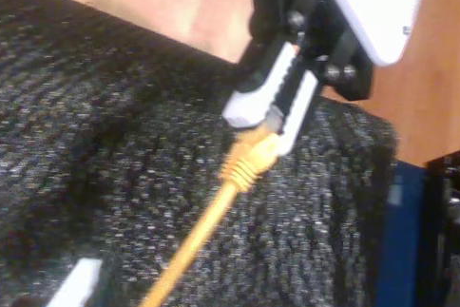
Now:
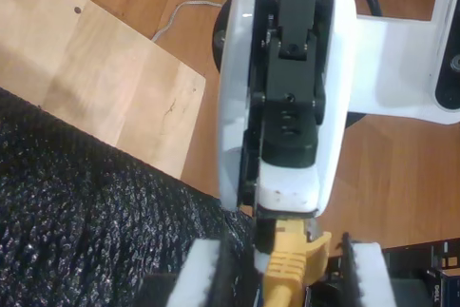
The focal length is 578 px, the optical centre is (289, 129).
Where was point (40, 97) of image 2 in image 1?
[186, 37]
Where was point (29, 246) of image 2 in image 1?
[185, 149]
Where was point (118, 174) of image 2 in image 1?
hidden
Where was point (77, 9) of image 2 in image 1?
out of view
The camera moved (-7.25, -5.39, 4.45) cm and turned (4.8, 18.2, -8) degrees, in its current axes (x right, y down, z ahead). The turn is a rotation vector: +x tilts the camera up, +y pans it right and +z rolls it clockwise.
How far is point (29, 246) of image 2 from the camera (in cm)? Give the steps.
Match in image 1: (185, 149)
Lens distortion: small
Corrected for the turn = (185, 149) rotated by (-4.8, -18.2, 8) degrees = (-30, 173)
Parallax in y = 173 - 246 = -73 px
Pixels from centre = 173 - 129 = 44 px
Depth = (focal length * move down - pixels from centre * move ahead) / parallax = (578 * (-5.39) - 44 * 4.45) / (-73) = (-3115.42 - 195.8) / (-73) = -3311.22 / (-73) = 45.4 cm
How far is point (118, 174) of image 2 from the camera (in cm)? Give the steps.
Match in image 1: hidden, so can't triangulate
Depth by eye ≈ 52.6 cm
